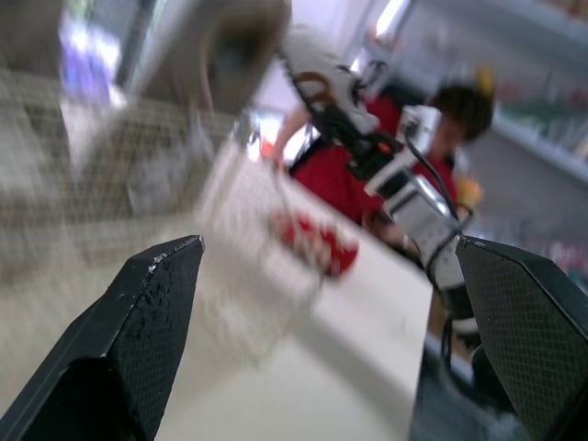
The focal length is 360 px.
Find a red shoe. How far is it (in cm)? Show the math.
Location: (319, 245)
Endpoints: (300, 257), (321, 225)
Span in the image = √((321 - 300)² + (257 - 225)²) = 38 px
Actual span ≈ 5.6 cm
Depth = focal length × actual span / span in the image = 360 × 5.6 / 38 = 53.1 cm
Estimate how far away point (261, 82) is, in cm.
28.3
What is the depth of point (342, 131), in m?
0.399
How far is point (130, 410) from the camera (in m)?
0.061
